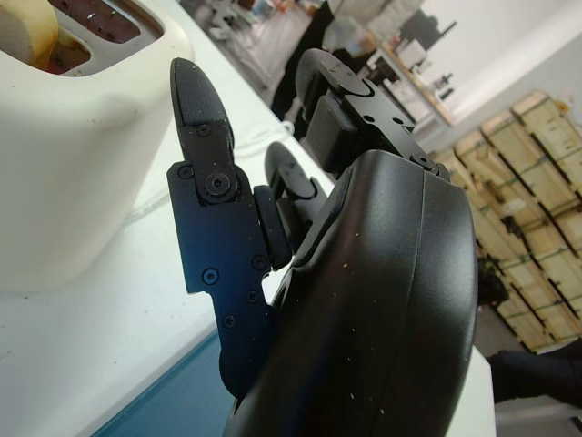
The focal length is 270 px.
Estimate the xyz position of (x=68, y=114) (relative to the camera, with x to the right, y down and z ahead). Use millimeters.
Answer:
(-64, -30, 81)

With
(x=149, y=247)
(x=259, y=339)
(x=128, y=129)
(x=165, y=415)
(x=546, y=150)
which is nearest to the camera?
(x=259, y=339)

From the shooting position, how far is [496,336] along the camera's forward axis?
224.3 cm

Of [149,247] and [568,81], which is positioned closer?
[149,247]

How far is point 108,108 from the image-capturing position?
9.1 centimetres

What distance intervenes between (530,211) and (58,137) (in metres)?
2.922

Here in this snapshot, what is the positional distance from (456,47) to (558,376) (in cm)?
270.9

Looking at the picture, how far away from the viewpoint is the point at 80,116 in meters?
0.084

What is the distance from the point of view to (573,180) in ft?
6.535

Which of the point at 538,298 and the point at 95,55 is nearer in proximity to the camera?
the point at 95,55

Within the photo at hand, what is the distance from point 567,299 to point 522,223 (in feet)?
2.313

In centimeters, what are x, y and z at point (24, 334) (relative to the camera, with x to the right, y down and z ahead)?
(-15.3, 7.2, 15.9)

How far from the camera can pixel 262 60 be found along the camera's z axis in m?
2.248

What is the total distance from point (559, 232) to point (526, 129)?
2.754 feet

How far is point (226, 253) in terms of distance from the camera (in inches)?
2.76

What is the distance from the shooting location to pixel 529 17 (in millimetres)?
2189

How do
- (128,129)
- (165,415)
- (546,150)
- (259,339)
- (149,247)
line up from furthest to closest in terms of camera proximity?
(546,150), (149,247), (165,415), (128,129), (259,339)

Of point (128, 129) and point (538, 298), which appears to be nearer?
point (128, 129)

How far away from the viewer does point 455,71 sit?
2.560m

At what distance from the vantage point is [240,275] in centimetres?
6.9

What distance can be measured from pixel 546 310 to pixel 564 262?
43.8 centimetres

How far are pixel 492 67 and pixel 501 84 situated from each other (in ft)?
0.611

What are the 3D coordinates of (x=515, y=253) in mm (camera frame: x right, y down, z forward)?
(1950, 332, 2249)
